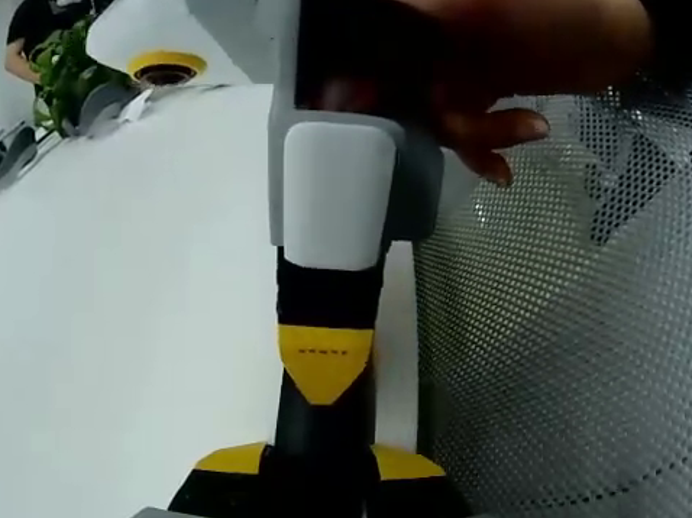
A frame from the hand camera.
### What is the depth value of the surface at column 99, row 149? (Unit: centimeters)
31.3 cm or so.

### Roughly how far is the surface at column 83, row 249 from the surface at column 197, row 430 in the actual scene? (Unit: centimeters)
Just about 18.8 cm.

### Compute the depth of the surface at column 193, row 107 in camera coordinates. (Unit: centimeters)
The surface at column 193, row 107 sits about 37.8 cm away.

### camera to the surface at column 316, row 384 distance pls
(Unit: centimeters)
About 9.0 cm from the camera.

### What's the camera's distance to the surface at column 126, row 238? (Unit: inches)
It's roughly 7.5 in from the lens.

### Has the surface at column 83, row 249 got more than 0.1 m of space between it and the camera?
Yes

